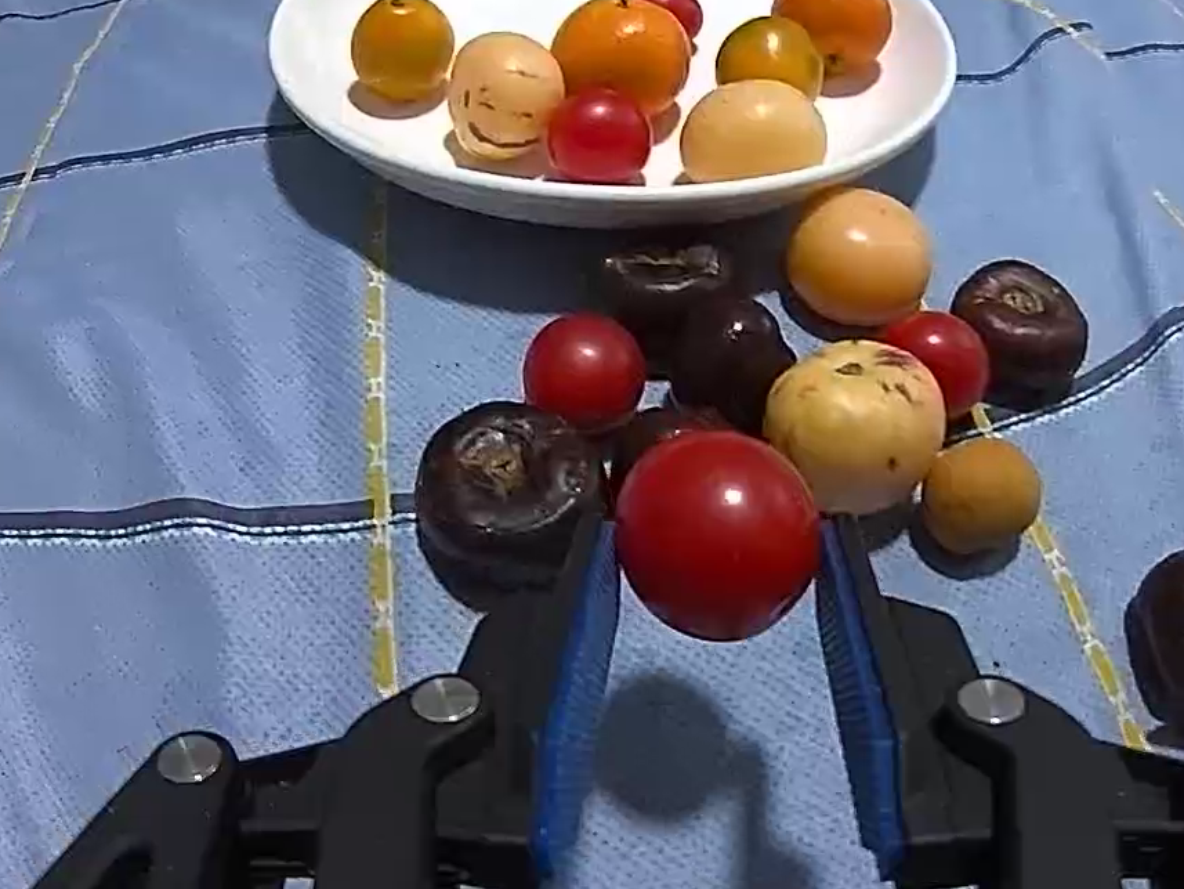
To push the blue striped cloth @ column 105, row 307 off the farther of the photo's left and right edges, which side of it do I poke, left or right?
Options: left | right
left
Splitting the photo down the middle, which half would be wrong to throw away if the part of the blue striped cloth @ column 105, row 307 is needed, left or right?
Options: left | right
left
